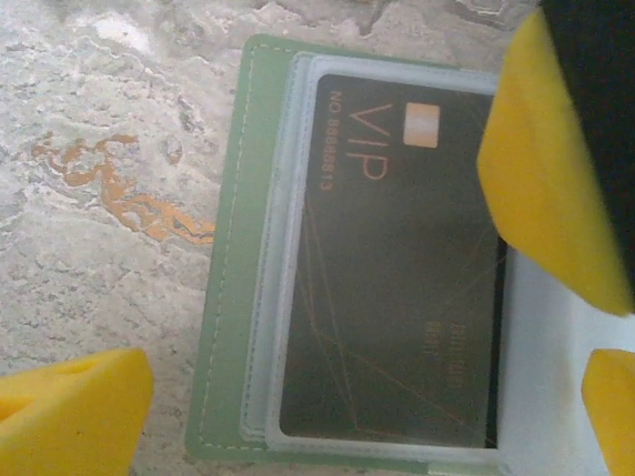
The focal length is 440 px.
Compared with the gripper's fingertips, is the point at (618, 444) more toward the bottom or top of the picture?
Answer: bottom
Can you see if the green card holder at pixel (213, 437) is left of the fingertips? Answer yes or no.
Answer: yes
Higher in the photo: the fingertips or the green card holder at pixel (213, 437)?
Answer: the fingertips
